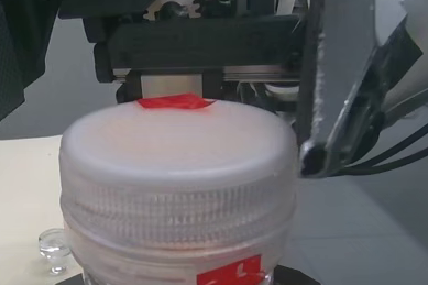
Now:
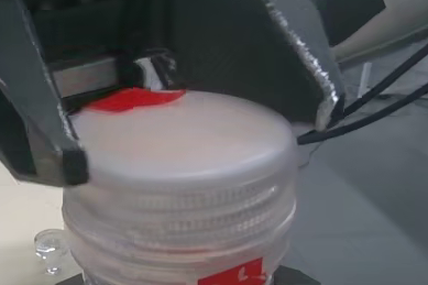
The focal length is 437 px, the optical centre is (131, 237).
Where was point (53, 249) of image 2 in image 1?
[57, 248]
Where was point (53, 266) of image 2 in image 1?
[57, 266]
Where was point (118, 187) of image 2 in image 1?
moved
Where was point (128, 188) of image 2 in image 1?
moved
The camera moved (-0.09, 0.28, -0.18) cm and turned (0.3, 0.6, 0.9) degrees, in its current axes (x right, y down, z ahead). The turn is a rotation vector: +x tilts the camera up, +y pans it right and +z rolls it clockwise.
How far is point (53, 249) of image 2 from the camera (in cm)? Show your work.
Match in image 1: (57, 248)
Lens distortion: small
Without the rotation = (57, 248) rotated by (-0.3, -0.6, -0.9) degrees = (52, 252)
Shift in y = 252 - 249 = 3 px, too small to triangulate
Depth: about 36.6 cm
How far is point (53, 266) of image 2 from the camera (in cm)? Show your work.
Match in image 1: (57, 266)
Lens distortion: small
Without the rotation = (57, 266) rotated by (-0.3, -0.6, -0.9) degrees = (53, 270)
Shift in y = 270 - 266 = 4 px, too small to triangulate
Depth: about 36.3 cm
